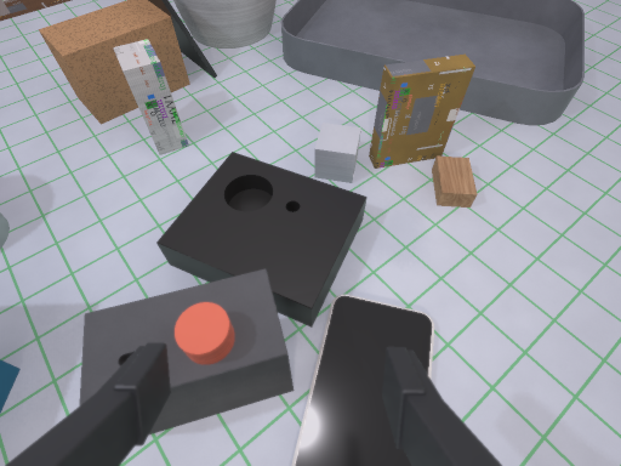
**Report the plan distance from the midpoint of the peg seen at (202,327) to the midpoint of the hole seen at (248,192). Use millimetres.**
around 127 mm

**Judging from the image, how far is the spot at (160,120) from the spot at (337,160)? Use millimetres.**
around 156 mm

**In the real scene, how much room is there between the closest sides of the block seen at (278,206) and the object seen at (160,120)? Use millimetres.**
around 64 mm

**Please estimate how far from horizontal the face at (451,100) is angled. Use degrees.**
around 90°

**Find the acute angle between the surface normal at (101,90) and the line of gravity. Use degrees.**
around 90°

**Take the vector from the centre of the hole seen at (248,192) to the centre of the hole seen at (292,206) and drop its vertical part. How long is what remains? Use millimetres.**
around 36 mm

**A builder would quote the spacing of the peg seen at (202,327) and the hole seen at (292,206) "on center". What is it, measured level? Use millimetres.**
around 119 mm

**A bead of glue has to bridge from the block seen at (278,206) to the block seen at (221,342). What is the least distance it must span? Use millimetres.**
around 6 mm

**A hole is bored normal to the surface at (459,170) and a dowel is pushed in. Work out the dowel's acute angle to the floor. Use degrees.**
around 90°

